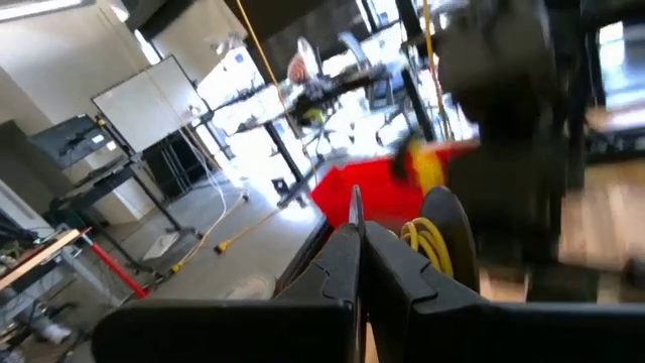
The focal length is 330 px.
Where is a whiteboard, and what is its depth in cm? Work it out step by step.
Location: (144, 105)
Edge pixels: (133, 76), (167, 133)
Size in pixels = √((167 - 133)² + (133 - 76)²) = 66 px
Physical size ≈ 71.6 cm
Depth = focal length · physical size / size in pixels = 330 · 71.6 / 66 = 358.0 cm
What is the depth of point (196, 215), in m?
3.948
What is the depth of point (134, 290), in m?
2.780
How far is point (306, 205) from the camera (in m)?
2.836
